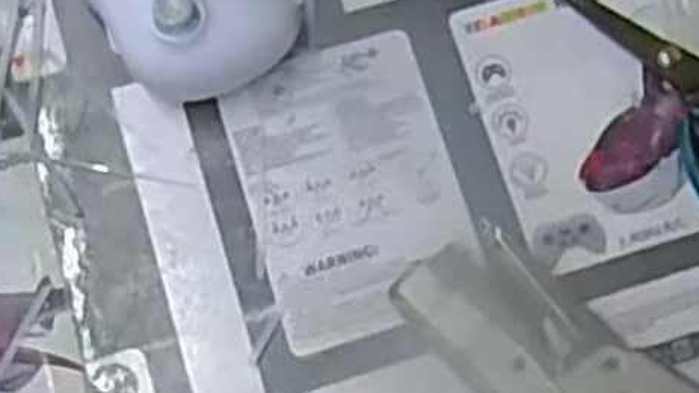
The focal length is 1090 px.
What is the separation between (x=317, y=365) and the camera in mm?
458

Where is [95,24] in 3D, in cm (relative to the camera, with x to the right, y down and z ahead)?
(-11.2, -7.6, 50.3)

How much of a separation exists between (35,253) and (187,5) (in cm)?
12.8

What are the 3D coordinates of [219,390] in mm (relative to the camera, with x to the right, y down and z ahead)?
(-53, 80, 457)

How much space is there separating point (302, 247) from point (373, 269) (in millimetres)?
32

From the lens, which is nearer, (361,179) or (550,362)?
(550,362)

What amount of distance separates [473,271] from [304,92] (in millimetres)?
114

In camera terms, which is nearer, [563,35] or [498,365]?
[498,365]

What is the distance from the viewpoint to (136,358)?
46.2 cm

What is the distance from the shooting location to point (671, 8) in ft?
1.62

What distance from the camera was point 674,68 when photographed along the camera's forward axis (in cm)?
48.2

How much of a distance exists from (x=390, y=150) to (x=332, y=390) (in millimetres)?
109

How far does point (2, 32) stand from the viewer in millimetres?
507

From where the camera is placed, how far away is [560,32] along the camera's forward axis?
0.49 m

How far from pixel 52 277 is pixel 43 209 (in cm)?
3.1

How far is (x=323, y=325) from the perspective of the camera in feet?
1.51

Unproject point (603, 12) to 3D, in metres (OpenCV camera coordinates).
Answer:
(0.116, -0.084, 0.495)

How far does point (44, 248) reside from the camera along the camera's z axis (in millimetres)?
478

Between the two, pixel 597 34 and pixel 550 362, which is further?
pixel 597 34

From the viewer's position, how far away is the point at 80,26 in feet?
1.66

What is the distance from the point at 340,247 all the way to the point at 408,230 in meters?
0.03
